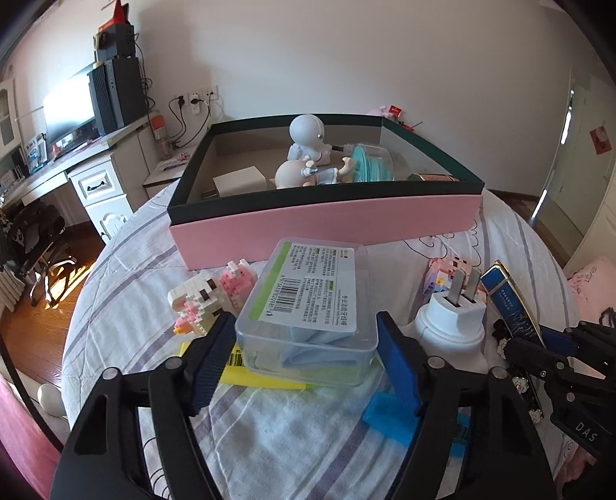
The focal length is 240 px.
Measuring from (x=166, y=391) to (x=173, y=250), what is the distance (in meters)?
0.154

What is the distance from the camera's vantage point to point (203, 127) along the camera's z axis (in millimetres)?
1098

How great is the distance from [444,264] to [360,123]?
285 mm

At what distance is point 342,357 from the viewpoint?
0.089 m

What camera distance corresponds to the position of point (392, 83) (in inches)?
41.83

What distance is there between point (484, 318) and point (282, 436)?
159mm

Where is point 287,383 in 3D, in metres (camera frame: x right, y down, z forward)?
(-0.008, 0.066, 0.107)

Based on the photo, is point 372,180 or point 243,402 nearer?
point 243,402

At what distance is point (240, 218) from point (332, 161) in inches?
7.86

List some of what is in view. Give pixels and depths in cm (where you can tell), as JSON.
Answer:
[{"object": "white plug adapter", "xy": [454, 319], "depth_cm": 8.3}, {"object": "blue pack", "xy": [393, 415], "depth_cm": 8.7}, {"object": "clear plastic case", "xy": [308, 308]}, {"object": "yellow pack", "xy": [265, 381], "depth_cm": 10.7}]

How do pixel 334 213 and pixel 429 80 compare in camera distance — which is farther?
pixel 429 80

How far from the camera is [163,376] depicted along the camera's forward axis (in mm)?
62

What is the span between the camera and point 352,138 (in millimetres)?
347

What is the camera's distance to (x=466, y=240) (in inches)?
7.71

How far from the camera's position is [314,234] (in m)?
0.173

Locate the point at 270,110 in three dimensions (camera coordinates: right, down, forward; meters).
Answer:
(-0.175, -0.779, 1.126)

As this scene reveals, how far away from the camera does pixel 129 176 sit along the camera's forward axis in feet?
2.615

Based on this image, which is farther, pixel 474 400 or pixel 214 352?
pixel 214 352
